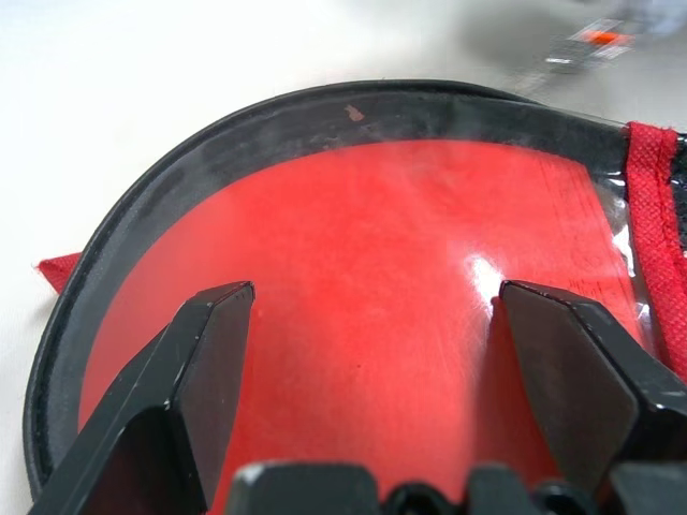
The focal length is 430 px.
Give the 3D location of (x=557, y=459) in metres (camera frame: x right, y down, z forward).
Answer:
(0.040, 0.037, 0.077)

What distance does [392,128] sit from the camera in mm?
150

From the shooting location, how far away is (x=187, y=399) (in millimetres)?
61

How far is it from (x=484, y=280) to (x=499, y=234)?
0.62 inches

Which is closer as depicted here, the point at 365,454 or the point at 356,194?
the point at 365,454

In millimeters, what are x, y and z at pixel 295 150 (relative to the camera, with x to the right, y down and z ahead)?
(-16, -39, 149)

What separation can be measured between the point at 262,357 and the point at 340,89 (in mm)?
104

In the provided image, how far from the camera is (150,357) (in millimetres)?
65

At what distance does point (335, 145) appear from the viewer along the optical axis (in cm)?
14.9

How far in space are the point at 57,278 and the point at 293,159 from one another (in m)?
0.084

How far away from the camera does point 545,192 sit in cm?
12.5

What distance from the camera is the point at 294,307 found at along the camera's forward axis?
4.30 inches

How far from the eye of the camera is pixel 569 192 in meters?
0.124

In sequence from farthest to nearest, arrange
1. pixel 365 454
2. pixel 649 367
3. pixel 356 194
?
pixel 356 194, pixel 365 454, pixel 649 367

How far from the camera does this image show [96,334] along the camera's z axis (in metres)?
0.112

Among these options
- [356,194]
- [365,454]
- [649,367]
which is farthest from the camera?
[356,194]

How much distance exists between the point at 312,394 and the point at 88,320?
0.066 meters

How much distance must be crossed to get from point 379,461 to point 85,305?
8.9 centimetres

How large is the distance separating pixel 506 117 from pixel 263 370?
11.5 centimetres

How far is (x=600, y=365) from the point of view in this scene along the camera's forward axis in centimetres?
6.6

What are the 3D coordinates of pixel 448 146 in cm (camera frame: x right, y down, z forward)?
(3.6, -3.8, 14.1)

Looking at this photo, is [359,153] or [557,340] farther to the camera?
[359,153]
